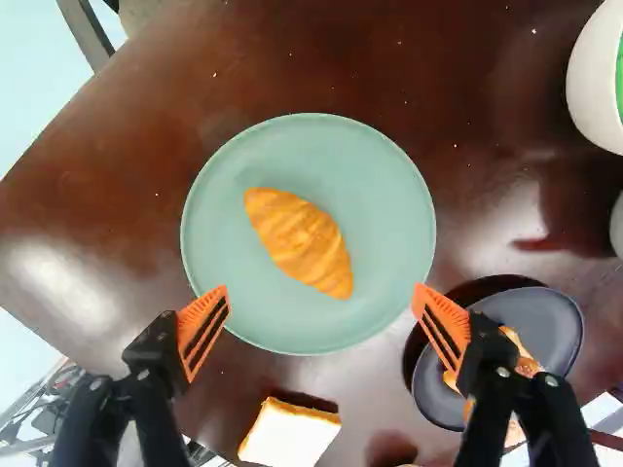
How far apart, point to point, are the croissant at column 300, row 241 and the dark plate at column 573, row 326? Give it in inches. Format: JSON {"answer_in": 16.1}
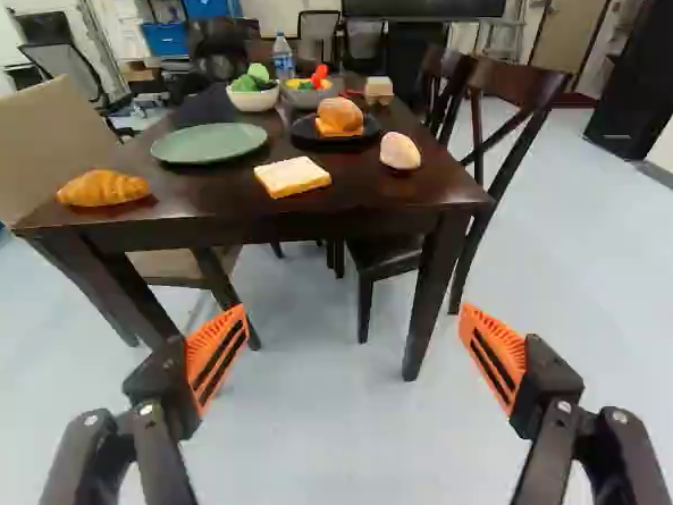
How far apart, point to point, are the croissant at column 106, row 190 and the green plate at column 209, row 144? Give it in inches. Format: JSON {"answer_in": 10.9}
